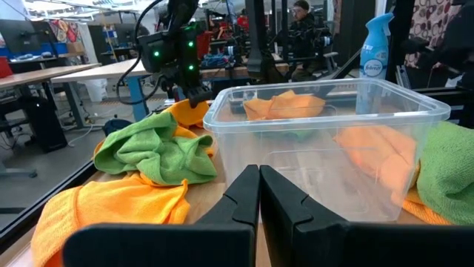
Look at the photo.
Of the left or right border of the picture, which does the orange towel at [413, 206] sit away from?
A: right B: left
B
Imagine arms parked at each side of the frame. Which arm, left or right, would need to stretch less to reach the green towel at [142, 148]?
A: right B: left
B
